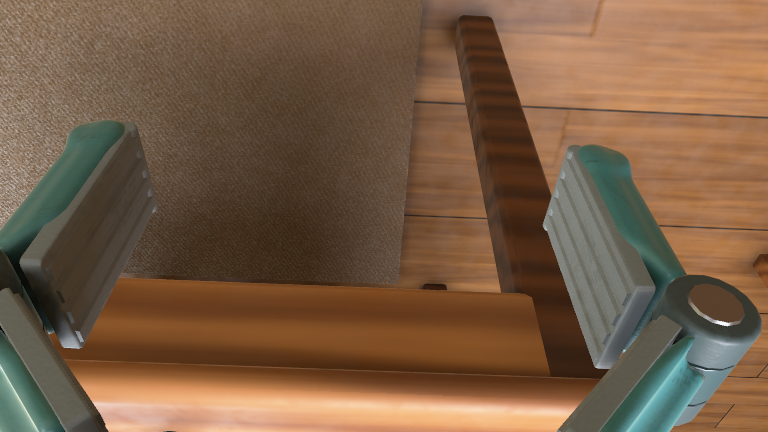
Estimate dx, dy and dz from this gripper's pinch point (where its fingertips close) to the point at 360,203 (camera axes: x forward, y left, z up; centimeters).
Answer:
(106.4, 4.2, 1.6)

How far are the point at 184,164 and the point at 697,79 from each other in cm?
98.1

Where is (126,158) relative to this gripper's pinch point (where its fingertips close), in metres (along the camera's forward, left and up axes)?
(-0.015, 0.048, 0.002)

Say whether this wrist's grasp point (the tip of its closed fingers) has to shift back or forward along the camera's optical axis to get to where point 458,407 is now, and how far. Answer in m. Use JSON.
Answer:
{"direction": "forward", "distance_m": 0.237}

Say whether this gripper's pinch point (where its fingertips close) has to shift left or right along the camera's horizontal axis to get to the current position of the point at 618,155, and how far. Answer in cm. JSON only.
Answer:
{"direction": "right", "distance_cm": 5.9}

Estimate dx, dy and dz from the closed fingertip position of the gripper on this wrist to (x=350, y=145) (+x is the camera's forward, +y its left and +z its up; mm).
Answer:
(968, 58, 127)

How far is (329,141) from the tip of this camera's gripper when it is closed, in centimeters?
97.7

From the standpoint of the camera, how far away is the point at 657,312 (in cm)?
9.7

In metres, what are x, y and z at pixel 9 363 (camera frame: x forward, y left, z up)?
(0.079, 0.052, -0.020)

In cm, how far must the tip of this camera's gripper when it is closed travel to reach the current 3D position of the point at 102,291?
6.0

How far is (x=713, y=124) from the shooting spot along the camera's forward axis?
1.08 m

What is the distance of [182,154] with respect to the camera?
1.12m

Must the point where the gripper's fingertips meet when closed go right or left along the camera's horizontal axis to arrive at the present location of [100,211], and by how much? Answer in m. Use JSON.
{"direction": "left", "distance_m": 0.049}

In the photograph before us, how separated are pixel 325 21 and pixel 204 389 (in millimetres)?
720

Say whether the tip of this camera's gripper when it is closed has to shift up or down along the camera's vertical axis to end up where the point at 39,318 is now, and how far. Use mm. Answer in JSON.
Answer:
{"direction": "down", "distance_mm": 29}

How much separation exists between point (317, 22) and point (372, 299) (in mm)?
624

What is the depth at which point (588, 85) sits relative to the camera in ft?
3.38

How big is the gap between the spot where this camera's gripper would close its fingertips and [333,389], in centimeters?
26.8

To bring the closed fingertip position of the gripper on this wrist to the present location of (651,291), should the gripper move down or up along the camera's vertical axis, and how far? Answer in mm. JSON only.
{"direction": "down", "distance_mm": 23}

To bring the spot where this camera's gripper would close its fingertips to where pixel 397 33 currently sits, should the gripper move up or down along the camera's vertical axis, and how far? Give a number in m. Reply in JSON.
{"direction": "up", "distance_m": 0.297}
